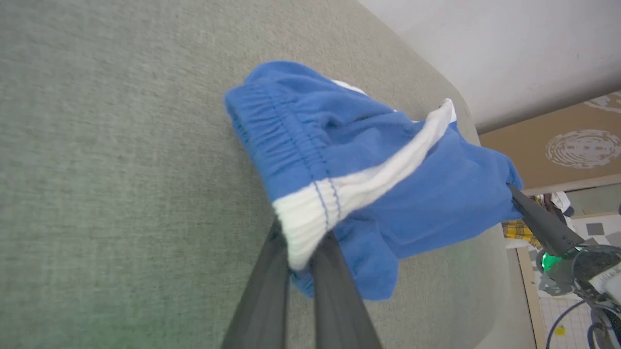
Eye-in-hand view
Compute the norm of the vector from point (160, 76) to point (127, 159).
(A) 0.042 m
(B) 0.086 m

A

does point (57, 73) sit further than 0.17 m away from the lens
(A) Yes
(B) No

B

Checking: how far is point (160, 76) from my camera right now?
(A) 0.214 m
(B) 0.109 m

B

